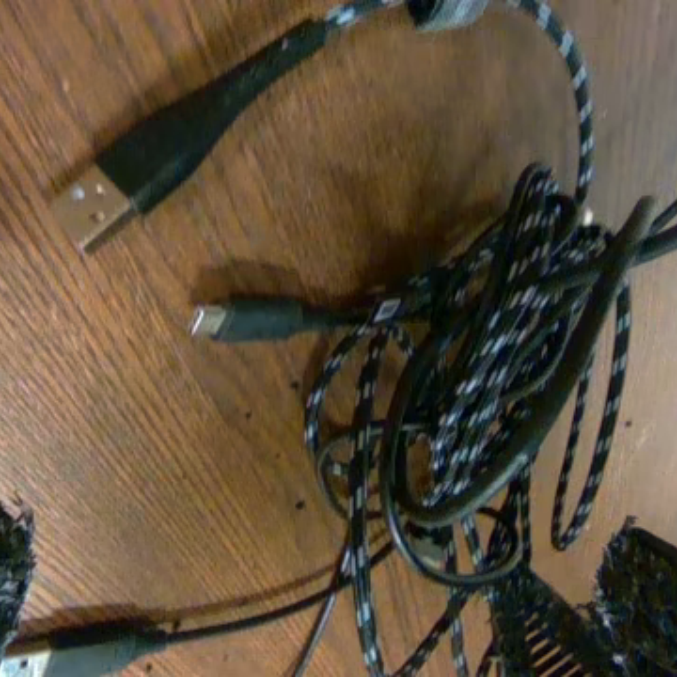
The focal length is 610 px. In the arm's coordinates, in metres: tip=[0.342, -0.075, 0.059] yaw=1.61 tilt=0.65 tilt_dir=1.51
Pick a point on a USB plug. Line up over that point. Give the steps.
USB plug: at (110, 198)
Spot straight below the gripper: (128, 348)
Error right in the image ≈ 0.001 m
Error up in the image ≈ 0.038 m
Image right, in the arm's axes = (cos(yaw), sin(yaw)) = (cos(1.61), sin(1.61)) = (-0.039, 0.999)
Image up, in the arm's axes = (-sin(yaw), cos(yaw)) = (-0.999, -0.039)
Move = error right × image right + error up × image up = 0.001 × (-0.039, 0.999) + 0.038 × (-0.999, -0.039) = (-0.038, 0.000) m
Target = tip + move = (0.342, -0.075) + (-0.038, 0.000) = (0.304, -0.075) m
Length of the move = √((-0.038)² + 0.000²) = 0.038 m
Lined up to begin with (within 0.02 m)? 0.038 ≥ 0.02, so no
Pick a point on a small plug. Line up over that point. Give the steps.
Small plug: at (224, 324)
Spot straight below the gripper: (128, 348)
Error right in the image ≈ 0.025 m
Error up in the image ≈ 0.000 m
Image right, in the arm's axes = (cos(yaw), sin(yaw)) = (cos(1.61), sin(1.61)) = (-0.039, 0.999)
Image up, in the arm's axes = (-sin(yaw), cos(yaw)) = (-0.999, -0.039)
Move = error right × image right + error up × image up = 0.025 × (-0.039, 0.999) + 0.000 × (-0.999, -0.039) = (-0.001, 0.025) m
Target = tip + move = (0.342, -0.075) + (-0.001, 0.025) = (0.341, -0.050) m
Length of the move = √((-0.001)² + 0.025²) = 0.025 m
Lined up to begin with (within 0.02 m)? 0.025 ≥ 0.02, so no
